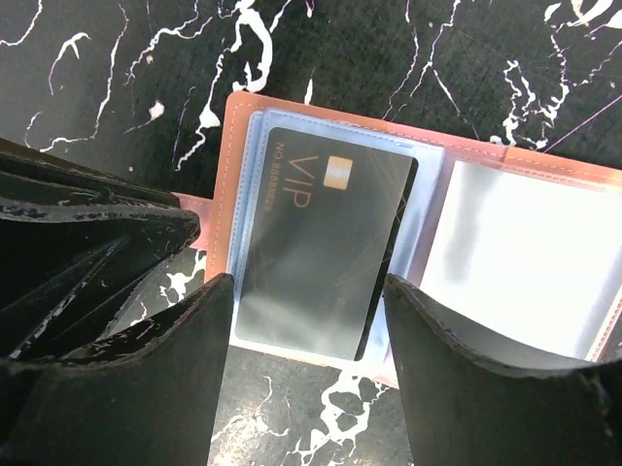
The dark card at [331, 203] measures 5.3 cm across.
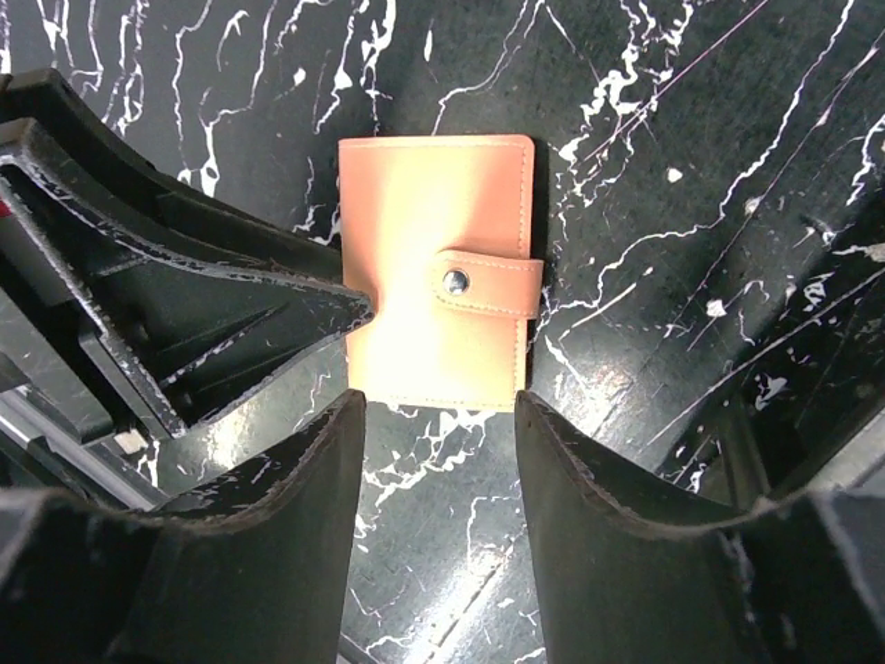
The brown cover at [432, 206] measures 7.8 cm across.
